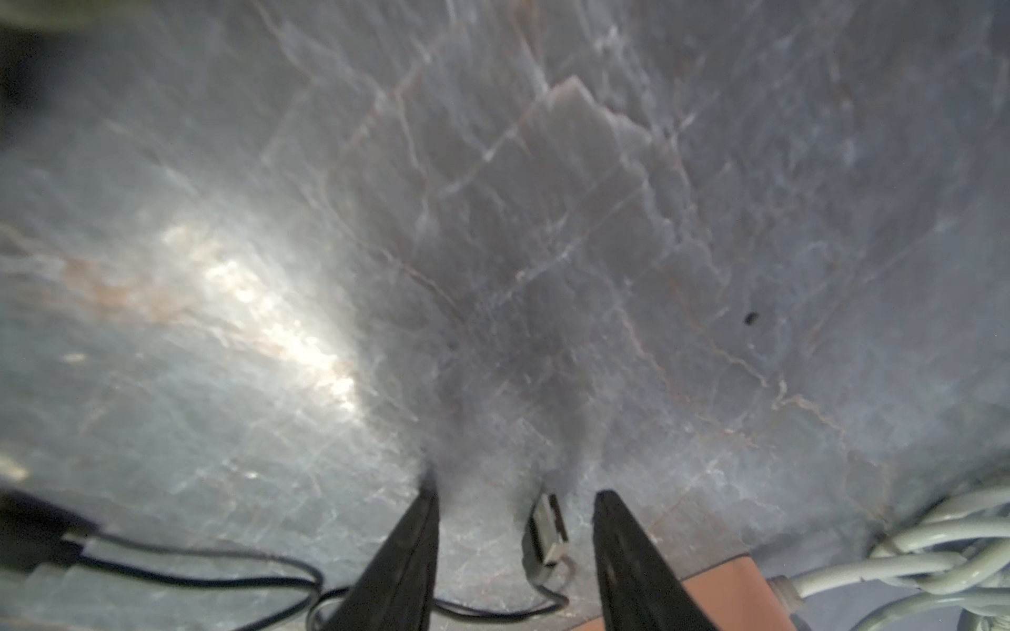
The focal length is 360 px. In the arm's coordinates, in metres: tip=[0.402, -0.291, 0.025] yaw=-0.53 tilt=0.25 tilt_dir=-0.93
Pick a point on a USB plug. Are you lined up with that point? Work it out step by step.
USB plug: pixel (545, 527)
Where the gripper would land: (504, 489)
Offset right in the picture ≈ 0.009 m
Offset up in the picture ≈ -0.006 m
Picture right, in the arm's axes = (cos(yaw), sin(yaw)) = (cos(-0.53), sin(-0.53)) = (0.863, -0.506)
Picture up, in the arm's axes = (-sin(yaw), cos(yaw)) = (0.506, 0.863)
Move = offset right × picture right + offset up × picture up = 0.009 × (0.863, -0.506) + (-0.006) × (0.506, 0.863) = (0.005, -0.010) m
Target = tip + move = (0.402, -0.291) + (0.005, -0.010) = (0.407, -0.301) m
Length of the move = √(0.005² + (-0.010)²) = 0.011 m
Lined up (within 0.02 m)? 0.011 < 0.02, so yes
